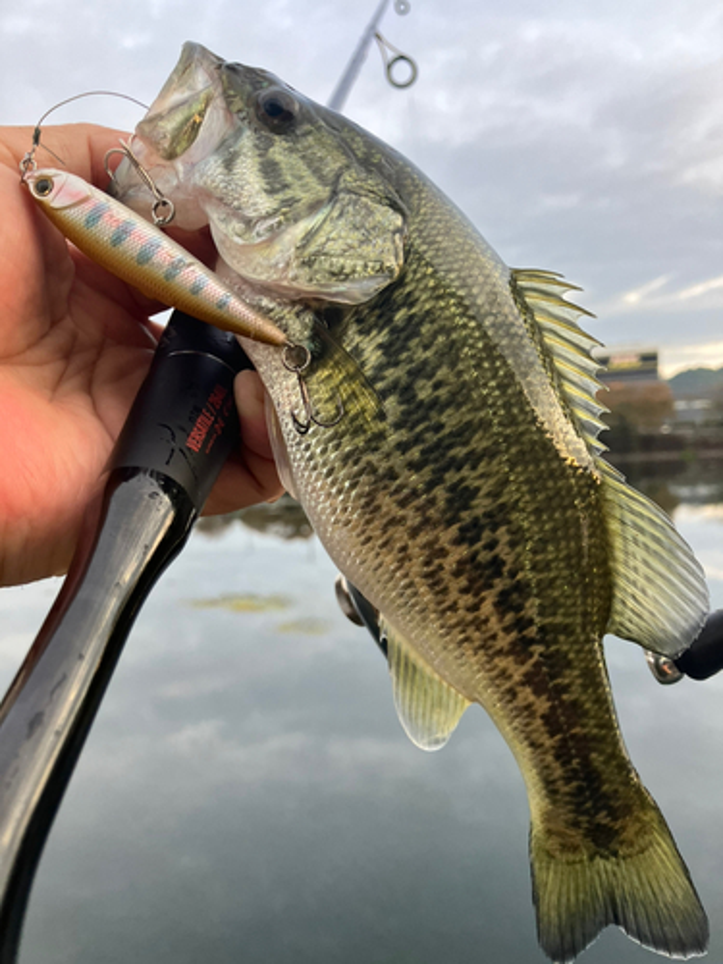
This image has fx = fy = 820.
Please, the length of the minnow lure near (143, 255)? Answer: 6.0cm
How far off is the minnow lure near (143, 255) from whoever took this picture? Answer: 15.5cm
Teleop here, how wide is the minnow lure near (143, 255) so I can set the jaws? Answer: 1.2cm
